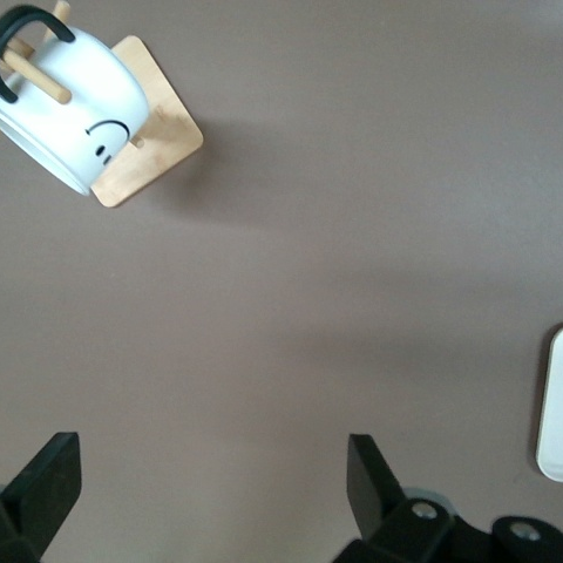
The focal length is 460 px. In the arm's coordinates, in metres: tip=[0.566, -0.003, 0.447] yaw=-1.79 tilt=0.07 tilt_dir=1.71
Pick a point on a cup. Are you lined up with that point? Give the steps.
Cup: at (73, 137)
Spot straight below the gripper: (257, 294)
Error right in the image ≈ -0.112 m
Error up in the image ≈ 0.148 m
Image right, in the arm's axes = (cos(yaw), sin(yaw)) = (cos(-1.79), sin(-1.79)) = (-0.217, -0.976)
Image up, in the arm's axes = (-sin(yaw), cos(yaw)) = (0.976, -0.217)
Move = error right * image right + error up * image up = -0.112 * (-0.217, -0.976) + 0.148 * (0.976, -0.217) = (0.169, 0.077) m
New position = tip + move = (0.566, -0.003) + (0.169, 0.077) = (0.735, 0.074) m
Distance to move = sqrt(0.169^2 + 0.077^2) = 0.186 m
Lined up (within 0.02 m)? 0.186 >= 0.02, so no
